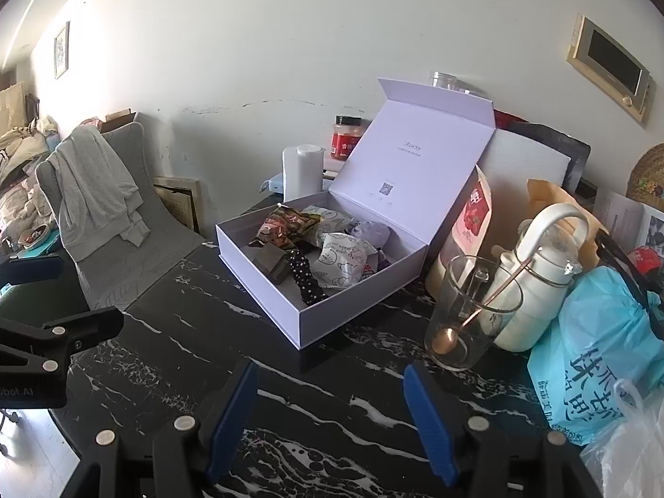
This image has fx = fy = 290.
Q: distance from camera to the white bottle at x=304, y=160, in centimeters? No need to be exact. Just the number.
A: 49
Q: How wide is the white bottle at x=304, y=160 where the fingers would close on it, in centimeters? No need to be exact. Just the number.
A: 7
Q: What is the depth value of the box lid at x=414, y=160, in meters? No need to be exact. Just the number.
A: 0.42
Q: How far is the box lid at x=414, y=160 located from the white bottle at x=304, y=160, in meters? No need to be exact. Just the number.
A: 0.20
